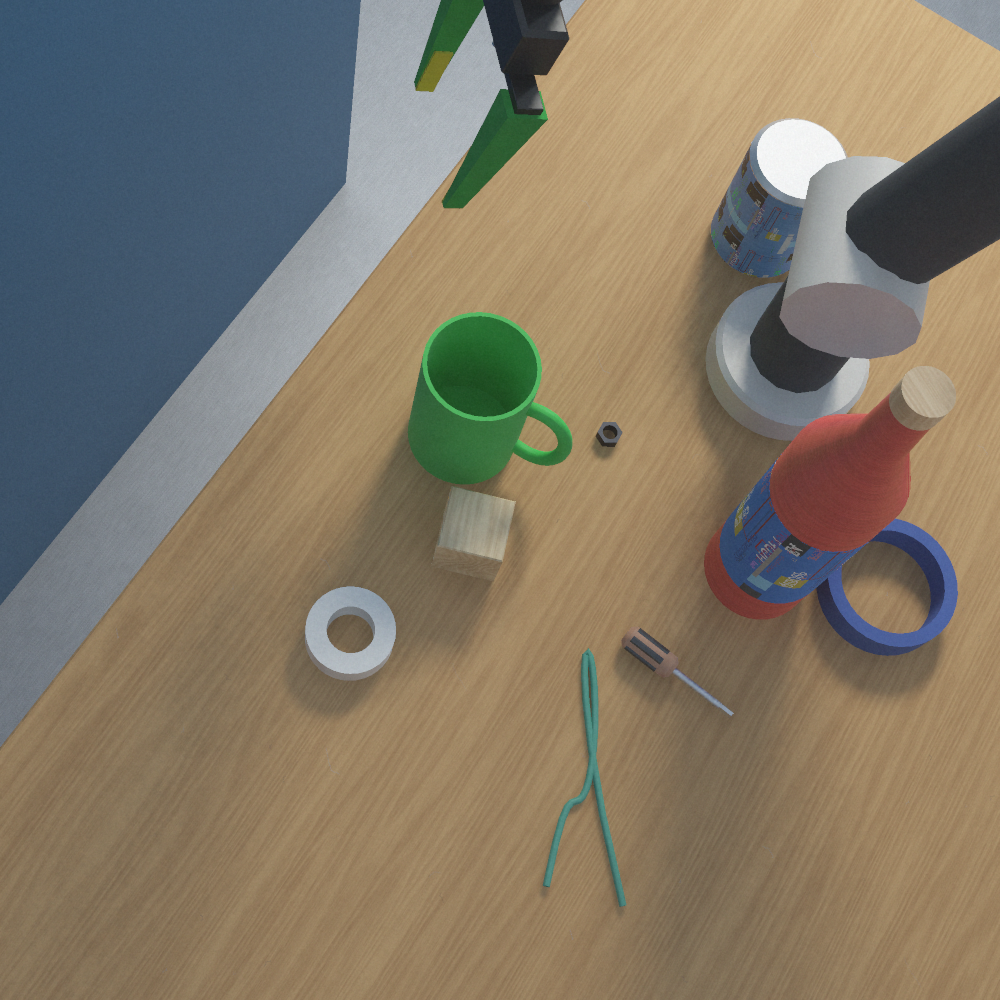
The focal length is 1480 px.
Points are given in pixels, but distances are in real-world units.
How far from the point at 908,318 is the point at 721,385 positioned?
0.611ft

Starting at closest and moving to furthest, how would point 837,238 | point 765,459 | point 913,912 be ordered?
point 837,238, point 913,912, point 765,459

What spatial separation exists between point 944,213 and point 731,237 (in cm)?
27.6

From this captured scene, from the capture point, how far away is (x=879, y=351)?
96.3 centimetres

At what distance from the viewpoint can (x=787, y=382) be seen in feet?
3.48

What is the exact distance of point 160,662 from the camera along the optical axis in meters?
0.97

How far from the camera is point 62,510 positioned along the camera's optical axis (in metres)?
1.79

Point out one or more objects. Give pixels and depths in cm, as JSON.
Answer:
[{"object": "can", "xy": [771, 196], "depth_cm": 104.4}, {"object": "nut", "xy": [612, 428], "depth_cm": 107.3}]

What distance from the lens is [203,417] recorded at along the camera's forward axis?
1910 mm

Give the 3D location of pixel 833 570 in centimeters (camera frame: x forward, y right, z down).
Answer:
(95.1, 21.4, 4.5)

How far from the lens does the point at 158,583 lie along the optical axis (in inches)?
38.98

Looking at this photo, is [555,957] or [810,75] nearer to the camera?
[555,957]

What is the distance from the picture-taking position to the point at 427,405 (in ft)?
3.17

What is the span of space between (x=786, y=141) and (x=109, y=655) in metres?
0.59

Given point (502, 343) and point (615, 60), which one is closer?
point (502, 343)

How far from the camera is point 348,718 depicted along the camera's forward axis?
0.98 meters

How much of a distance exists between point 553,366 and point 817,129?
0.832 ft

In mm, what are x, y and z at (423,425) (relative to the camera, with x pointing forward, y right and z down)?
(994, -51, -50)
